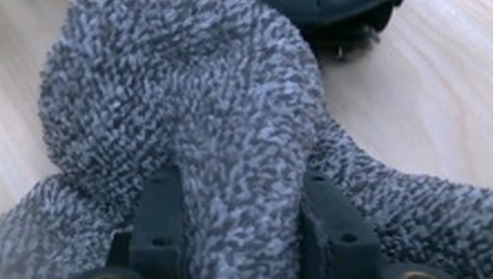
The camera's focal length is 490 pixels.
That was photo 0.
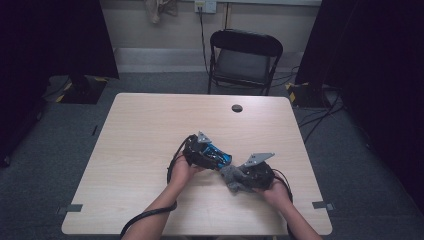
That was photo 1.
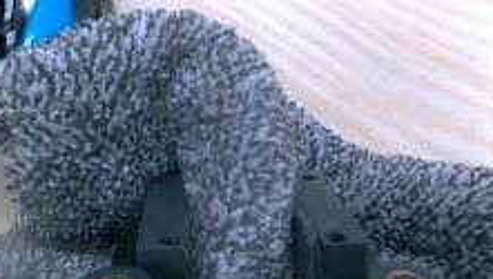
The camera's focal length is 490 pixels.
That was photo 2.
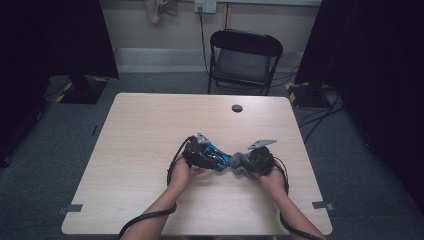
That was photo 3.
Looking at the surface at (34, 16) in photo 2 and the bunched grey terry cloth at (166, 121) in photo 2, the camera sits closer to the bunched grey terry cloth at (166, 121) in photo 2.
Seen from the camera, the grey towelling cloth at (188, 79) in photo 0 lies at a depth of 9 cm.
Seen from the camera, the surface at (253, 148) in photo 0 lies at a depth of 8 cm.
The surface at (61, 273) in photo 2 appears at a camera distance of 8 cm.
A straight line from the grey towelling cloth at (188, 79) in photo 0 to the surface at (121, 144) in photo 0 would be 2 cm long.
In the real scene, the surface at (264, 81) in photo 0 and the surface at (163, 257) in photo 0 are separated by 4 cm, point to point.
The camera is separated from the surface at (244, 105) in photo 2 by 8 cm.
